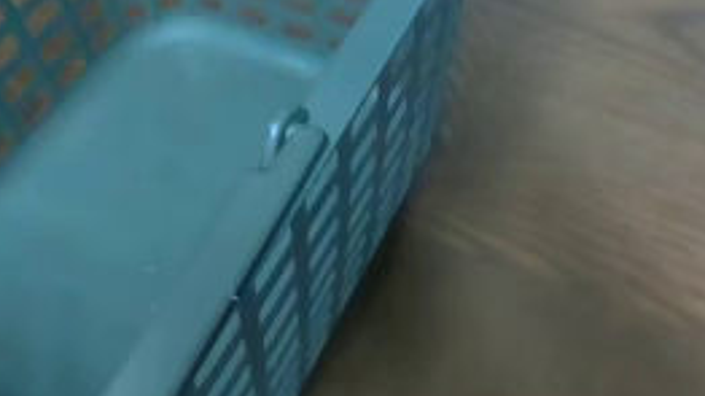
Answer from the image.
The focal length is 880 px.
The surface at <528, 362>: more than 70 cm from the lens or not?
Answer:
No
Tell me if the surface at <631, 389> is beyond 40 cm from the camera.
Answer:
Yes
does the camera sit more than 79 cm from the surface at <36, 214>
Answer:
No
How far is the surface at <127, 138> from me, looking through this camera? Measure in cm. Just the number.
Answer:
56.7
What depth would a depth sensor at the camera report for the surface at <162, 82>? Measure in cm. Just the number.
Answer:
59.2
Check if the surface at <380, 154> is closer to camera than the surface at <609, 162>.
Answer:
Yes
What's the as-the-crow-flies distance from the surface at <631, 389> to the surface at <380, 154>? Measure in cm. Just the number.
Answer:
21.9
